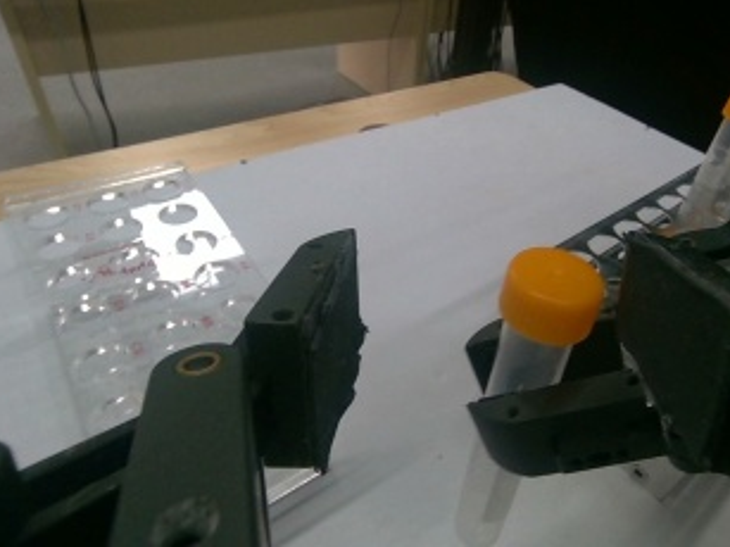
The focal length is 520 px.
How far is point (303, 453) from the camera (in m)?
0.080
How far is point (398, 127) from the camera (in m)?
0.487
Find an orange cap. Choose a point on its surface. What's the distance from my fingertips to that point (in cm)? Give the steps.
Where the fingertips would meet: at (482, 270), depth ≈ 11.2 cm
Orange cap: at (555, 286), depth ≈ 11.0 cm
Ahead = object depth - fingertip depth = 11.0 - 11.2 = -0.2 cm
Right of the fingertips ≈ 1.5 cm
Down from the fingertips ≈ 0.3 cm
Straight-line distance = √(ahead² + right² + down²) = √((-0.2)² + 1.5² + 0.3²) = 1.5 cm
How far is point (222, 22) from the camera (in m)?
1.406
